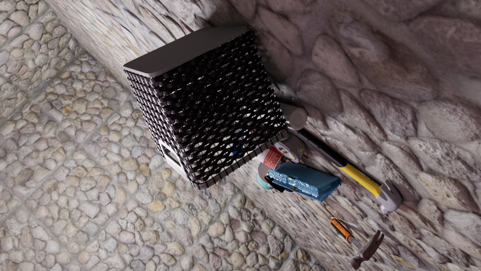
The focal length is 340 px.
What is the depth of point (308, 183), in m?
1.016
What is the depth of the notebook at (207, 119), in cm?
116.6
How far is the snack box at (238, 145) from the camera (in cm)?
107.1
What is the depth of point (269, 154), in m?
1.042
